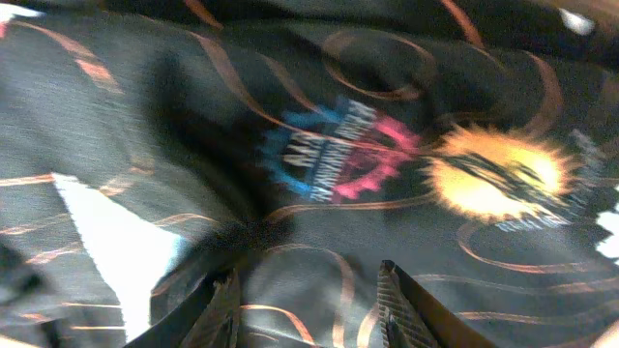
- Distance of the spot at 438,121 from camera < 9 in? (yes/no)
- yes
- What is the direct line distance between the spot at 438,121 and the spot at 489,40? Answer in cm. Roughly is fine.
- That's roughly 3 cm.
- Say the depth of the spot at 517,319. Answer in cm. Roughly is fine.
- Estimated at 13 cm.
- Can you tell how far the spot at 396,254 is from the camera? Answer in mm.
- It's about 116 mm away.
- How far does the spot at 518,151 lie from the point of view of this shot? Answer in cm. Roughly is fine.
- It's roughly 10 cm from the lens.
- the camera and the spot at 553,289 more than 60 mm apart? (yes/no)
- yes
